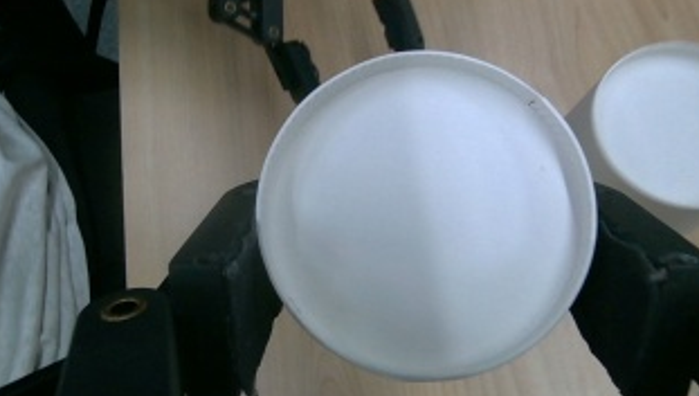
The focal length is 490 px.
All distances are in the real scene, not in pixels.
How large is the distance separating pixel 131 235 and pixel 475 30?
0.289 metres

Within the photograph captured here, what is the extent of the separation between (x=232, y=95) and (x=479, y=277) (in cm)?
32.5

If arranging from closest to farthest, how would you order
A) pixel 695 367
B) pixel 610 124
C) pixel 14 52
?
pixel 695 367, pixel 610 124, pixel 14 52

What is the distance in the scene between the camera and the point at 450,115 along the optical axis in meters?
0.083

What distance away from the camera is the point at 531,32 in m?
0.347

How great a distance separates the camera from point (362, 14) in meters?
0.372

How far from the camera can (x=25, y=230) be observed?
1.137 feet

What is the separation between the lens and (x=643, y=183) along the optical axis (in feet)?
0.483

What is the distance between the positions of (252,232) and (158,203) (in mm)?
301

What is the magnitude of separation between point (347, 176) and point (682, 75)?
137 mm

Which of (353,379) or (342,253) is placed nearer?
(342,253)

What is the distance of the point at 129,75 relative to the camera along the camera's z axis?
1.280ft

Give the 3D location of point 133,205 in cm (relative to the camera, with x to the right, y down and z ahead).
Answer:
(-15.4, 0.5, 36.0)

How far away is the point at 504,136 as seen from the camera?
3.19 inches

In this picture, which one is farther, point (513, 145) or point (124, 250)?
point (124, 250)

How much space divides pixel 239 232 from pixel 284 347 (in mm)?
255

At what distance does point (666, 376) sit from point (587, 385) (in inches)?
9.64

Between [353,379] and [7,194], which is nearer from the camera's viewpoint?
[353,379]

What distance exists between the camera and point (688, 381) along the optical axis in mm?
71

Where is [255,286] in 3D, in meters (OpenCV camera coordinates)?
(-0.015, 0.014, 0.079)

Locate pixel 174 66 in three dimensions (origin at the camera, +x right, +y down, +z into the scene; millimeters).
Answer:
(-136, -103, 386)

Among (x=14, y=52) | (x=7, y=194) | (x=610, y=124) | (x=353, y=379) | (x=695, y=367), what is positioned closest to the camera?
(x=695, y=367)

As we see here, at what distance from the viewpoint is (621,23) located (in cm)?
33.8
